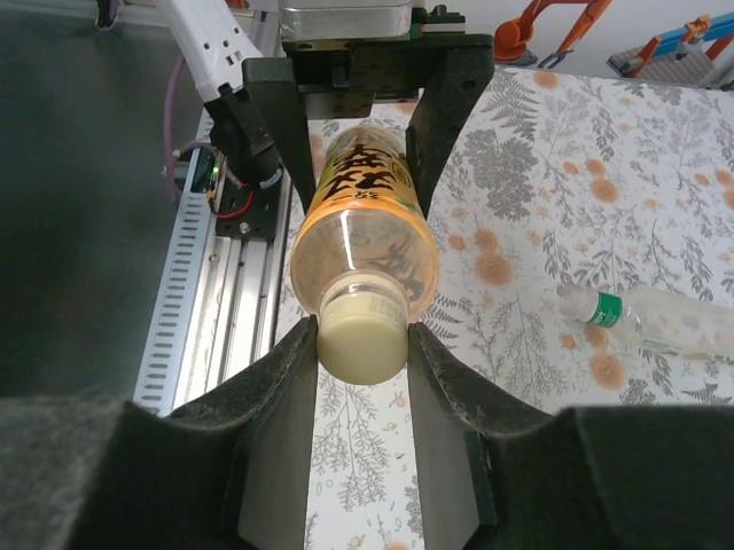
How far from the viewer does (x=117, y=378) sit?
45.9cm

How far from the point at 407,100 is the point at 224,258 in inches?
13.58

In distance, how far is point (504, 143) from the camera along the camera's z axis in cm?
64.8

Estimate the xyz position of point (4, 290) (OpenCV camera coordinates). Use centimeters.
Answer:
(-39.7, 1.9, 48.5)

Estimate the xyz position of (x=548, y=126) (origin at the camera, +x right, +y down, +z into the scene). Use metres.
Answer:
(0.269, -0.220, 0.673)

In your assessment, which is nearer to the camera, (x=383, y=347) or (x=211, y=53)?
(x=383, y=347)

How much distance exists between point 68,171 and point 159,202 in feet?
0.410

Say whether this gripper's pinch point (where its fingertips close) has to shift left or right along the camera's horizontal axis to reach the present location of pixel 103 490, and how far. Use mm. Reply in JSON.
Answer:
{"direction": "left", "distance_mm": 19}

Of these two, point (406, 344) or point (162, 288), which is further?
point (162, 288)

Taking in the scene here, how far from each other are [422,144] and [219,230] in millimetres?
363

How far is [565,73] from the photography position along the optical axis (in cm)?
72.9

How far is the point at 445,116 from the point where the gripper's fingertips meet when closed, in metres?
0.122

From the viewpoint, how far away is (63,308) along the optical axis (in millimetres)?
483

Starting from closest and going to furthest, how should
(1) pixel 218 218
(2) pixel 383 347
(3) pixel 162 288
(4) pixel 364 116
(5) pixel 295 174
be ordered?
(2) pixel 383 347 → (5) pixel 295 174 → (4) pixel 364 116 → (3) pixel 162 288 → (1) pixel 218 218

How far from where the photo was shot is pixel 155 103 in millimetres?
616

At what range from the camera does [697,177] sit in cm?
66.1

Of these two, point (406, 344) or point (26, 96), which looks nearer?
point (406, 344)

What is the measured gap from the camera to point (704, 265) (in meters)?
0.594

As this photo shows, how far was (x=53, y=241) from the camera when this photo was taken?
0.516 meters

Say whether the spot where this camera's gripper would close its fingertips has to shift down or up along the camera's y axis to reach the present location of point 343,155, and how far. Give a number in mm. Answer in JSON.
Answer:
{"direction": "up", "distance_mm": 80}

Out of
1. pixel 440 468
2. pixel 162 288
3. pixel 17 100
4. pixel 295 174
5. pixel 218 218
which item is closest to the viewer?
pixel 440 468

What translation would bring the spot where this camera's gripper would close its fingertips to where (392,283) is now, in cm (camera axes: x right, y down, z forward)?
(1.0, -1.6, 0.8)

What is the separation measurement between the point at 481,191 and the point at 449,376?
1.786 ft

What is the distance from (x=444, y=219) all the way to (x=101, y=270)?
41.2cm

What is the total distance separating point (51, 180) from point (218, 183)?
0.664ft

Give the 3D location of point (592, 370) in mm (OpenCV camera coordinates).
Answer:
(256, 112, 514)

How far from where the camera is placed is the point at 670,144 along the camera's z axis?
684 mm
